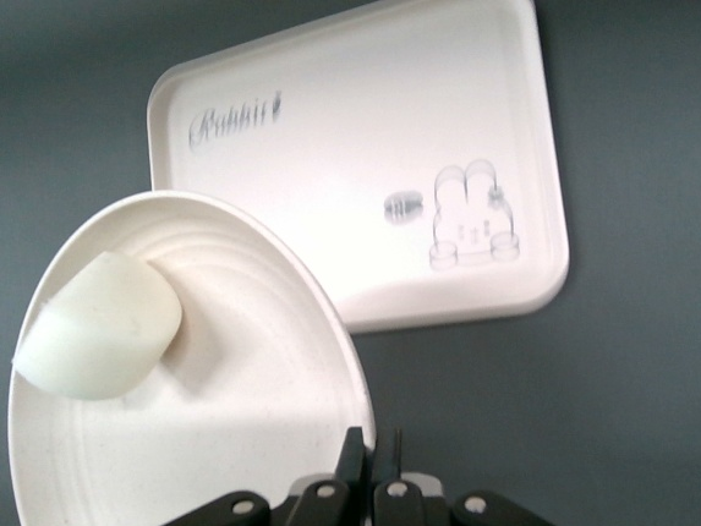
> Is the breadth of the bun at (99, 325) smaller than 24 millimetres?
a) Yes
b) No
b
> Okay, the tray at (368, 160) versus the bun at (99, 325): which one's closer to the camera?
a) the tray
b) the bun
b
